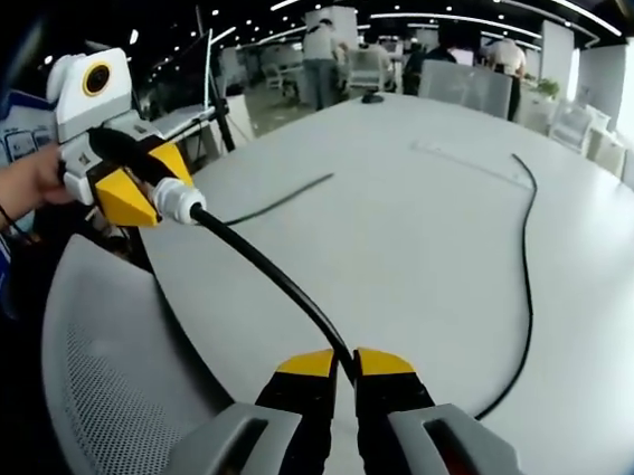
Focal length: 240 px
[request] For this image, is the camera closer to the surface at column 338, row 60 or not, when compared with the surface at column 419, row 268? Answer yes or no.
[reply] No.
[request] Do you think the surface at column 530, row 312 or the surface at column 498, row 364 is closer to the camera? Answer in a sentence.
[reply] The surface at column 498, row 364 is closer.
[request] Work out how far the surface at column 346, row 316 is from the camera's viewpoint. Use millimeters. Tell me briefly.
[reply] 239 millimetres or so.
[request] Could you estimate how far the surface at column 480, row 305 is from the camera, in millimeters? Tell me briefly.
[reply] Somewhere near 211 millimetres.
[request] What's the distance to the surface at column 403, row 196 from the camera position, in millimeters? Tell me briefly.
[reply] Somewhere near 371 millimetres.
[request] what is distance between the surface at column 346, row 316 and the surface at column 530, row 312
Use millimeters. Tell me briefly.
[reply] Just about 226 millimetres.
